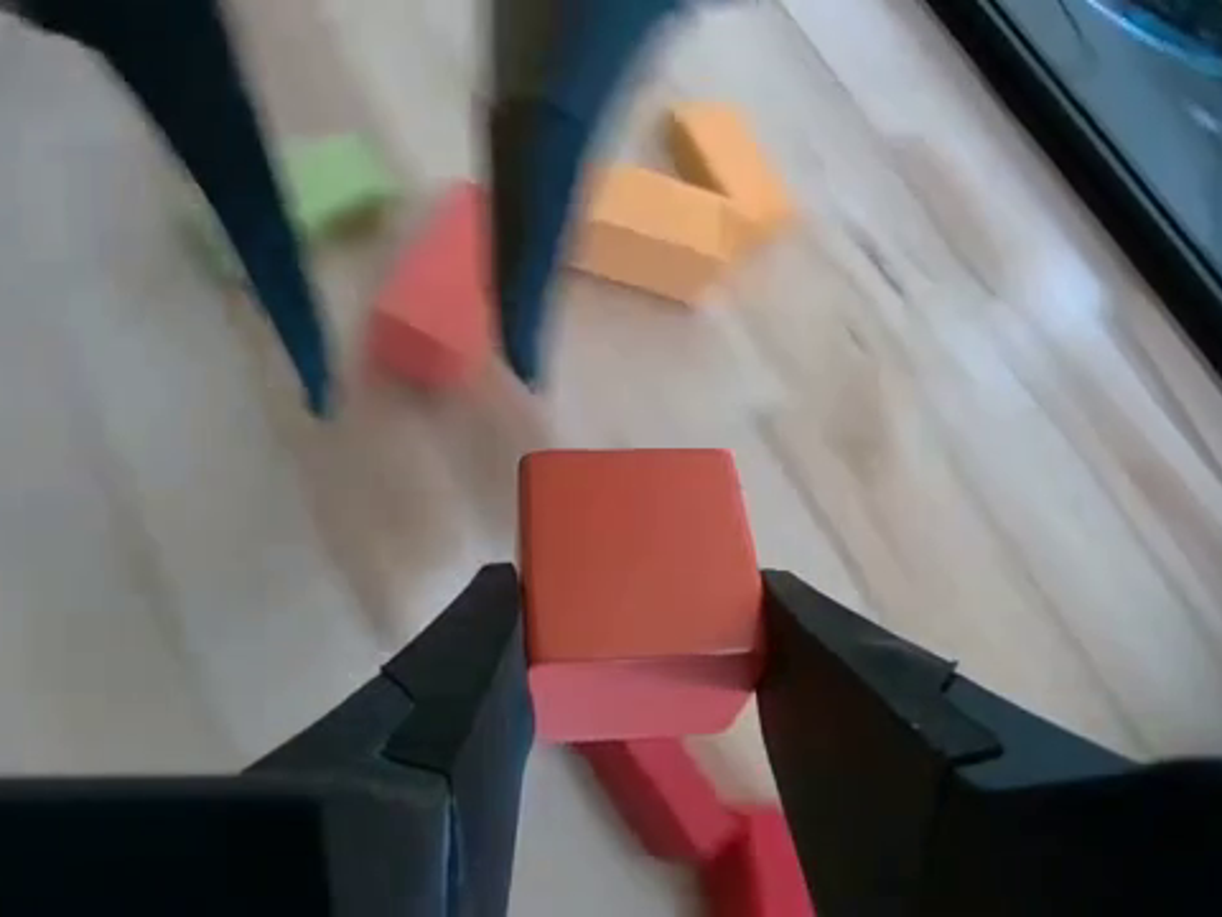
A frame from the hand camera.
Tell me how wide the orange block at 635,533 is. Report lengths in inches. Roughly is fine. 1 inch
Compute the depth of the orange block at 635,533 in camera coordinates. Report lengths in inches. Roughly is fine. About 4 inches from the camera.
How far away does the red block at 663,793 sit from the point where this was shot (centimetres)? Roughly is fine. It's 21 centimetres away.
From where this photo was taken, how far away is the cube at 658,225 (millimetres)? About 285 millimetres from the camera.
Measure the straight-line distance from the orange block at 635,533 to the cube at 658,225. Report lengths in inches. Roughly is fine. 8 inches or so.
